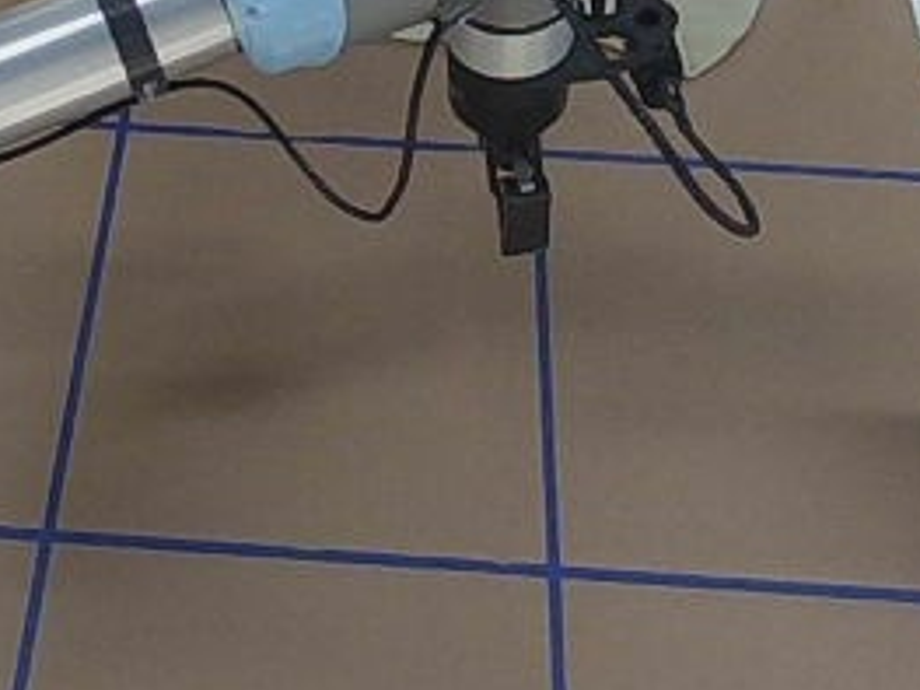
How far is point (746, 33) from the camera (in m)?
1.317
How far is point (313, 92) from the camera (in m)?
1.276
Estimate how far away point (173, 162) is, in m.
1.229
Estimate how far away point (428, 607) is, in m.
0.992
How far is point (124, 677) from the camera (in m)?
0.959
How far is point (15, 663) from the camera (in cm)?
96.6
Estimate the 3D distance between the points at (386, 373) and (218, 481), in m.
0.170
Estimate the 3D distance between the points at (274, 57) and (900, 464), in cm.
71.3
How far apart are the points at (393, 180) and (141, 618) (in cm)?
45.6
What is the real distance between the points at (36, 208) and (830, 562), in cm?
73.6
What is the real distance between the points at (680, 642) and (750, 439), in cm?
18.5
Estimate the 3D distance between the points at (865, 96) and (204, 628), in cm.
81.6
